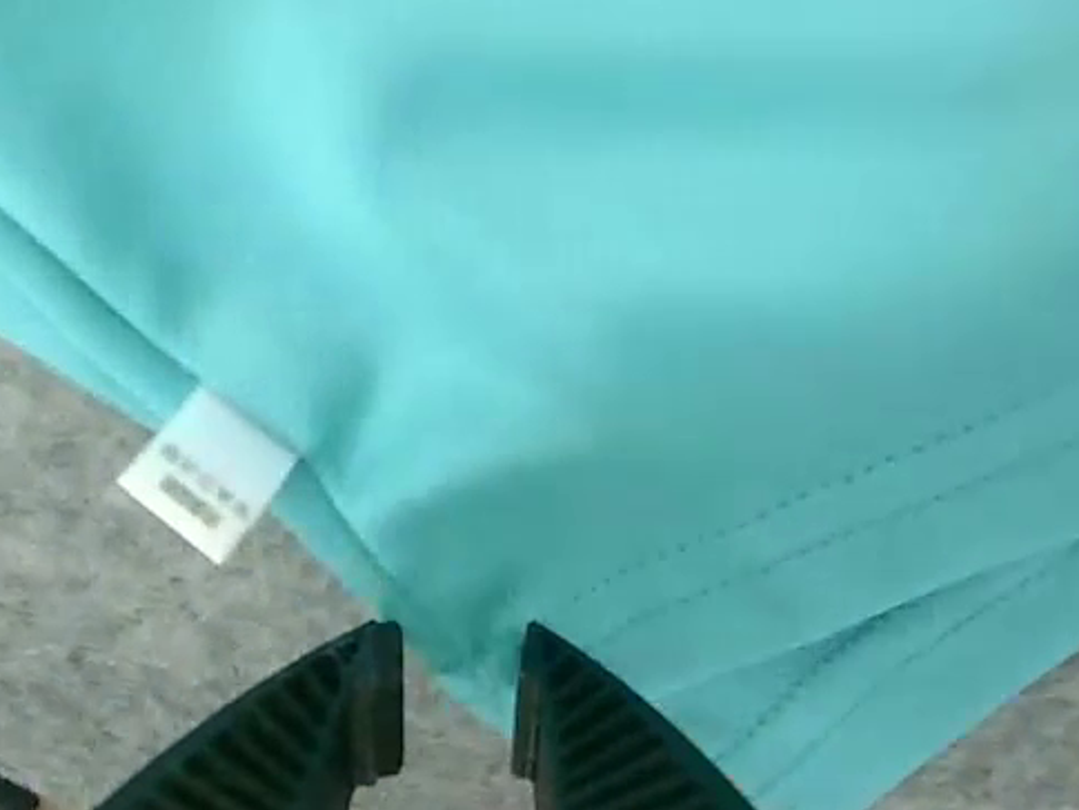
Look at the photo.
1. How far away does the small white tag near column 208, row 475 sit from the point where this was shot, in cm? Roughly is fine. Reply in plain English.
The small white tag near column 208, row 475 appears at a camera distance of 13 cm.
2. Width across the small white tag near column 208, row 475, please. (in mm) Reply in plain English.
For the small white tag near column 208, row 475, the width is 16 mm.
